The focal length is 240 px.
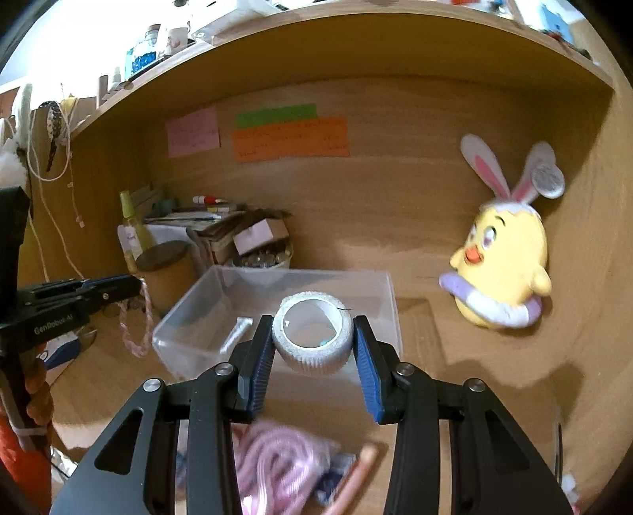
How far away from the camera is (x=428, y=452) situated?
40mm

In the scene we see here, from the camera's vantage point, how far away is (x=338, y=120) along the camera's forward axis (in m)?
0.335

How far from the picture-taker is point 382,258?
42.7 cm

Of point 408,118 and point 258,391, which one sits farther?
point 408,118

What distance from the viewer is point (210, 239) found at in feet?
1.223

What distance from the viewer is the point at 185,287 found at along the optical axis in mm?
331

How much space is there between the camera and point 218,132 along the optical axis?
39.0 cm

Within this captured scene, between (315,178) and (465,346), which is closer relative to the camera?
(465,346)

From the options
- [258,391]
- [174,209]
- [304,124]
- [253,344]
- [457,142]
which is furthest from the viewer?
[174,209]

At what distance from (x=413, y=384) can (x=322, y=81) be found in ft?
1.327

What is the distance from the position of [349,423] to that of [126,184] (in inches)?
23.49

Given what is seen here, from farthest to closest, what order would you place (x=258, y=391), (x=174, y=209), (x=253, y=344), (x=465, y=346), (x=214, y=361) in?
1. (x=174, y=209)
2. (x=465, y=346)
3. (x=214, y=361)
4. (x=253, y=344)
5. (x=258, y=391)

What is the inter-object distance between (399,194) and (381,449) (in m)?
0.353

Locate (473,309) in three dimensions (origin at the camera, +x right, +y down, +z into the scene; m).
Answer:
(0.194, 0.056, 0.244)

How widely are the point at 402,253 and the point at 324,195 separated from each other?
0.556 ft

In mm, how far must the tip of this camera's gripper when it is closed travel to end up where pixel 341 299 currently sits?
209

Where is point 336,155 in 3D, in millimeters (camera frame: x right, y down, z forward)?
(40, -173, 364)

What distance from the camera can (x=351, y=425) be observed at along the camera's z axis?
202mm

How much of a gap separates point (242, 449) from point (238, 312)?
0.772ft

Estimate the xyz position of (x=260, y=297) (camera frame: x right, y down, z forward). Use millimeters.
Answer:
(-78, 52, 359)

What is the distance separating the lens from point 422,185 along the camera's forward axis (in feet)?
1.143

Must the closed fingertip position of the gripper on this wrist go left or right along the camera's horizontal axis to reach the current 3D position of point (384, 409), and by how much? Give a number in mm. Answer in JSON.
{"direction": "right", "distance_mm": 20}

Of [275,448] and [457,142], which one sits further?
[457,142]

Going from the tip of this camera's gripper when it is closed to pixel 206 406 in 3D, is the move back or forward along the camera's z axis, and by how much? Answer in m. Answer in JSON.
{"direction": "back", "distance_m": 0.073}

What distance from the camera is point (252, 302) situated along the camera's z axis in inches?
14.50

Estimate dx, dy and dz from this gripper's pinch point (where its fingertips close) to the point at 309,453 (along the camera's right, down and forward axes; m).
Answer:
(-0.003, 0.113, 0.020)

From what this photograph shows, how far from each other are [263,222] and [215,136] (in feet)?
0.682
